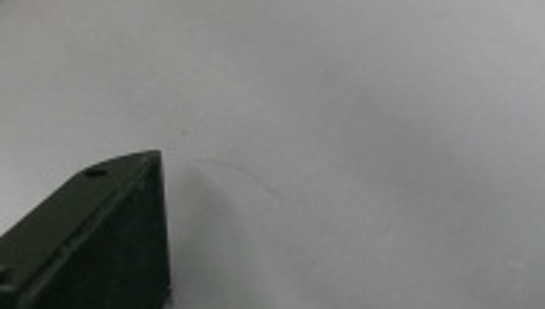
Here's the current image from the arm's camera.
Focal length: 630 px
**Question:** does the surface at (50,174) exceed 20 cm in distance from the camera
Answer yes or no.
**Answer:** no

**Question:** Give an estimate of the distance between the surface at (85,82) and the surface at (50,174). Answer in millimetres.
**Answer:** ~22 mm

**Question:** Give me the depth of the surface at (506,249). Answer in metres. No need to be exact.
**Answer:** 0.11 m from the camera.

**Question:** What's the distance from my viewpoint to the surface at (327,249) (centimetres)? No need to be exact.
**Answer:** That's 11 cm.

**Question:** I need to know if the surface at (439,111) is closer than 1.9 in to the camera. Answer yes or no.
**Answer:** no

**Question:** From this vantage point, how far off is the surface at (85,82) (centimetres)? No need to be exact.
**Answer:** Looks like 13 cm.

